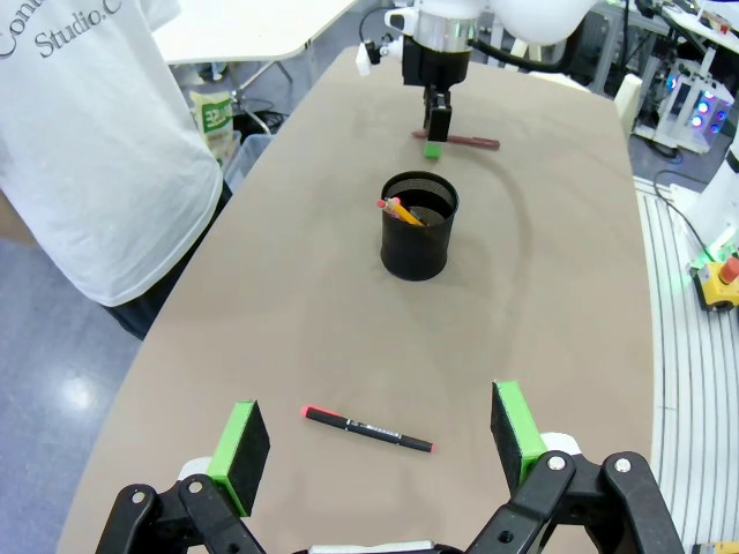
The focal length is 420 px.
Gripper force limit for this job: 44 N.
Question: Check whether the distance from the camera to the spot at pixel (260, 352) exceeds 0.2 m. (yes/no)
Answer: Yes

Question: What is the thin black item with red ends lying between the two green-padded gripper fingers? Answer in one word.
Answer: Pen

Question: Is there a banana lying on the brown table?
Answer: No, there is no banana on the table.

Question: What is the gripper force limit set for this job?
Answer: The gripper force limit is 44 N.

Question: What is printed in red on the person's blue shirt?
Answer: The shirt is white, with dark lettering.

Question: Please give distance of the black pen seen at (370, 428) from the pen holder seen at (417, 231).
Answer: Around 0.203 m, point to point.

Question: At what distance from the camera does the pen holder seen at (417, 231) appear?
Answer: 0.423 m.

